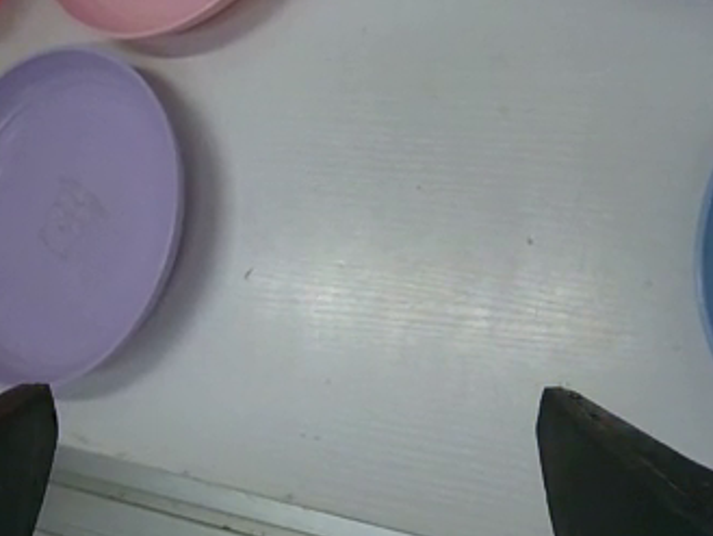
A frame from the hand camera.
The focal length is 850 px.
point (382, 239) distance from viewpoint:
40.6 centimetres
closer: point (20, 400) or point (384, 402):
point (20, 400)
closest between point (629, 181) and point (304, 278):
point (629, 181)
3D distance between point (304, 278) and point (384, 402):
7.5 centimetres
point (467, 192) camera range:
39.1 centimetres
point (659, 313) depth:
34.6 centimetres
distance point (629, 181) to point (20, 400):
28.8 centimetres
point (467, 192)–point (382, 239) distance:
4.6 centimetres
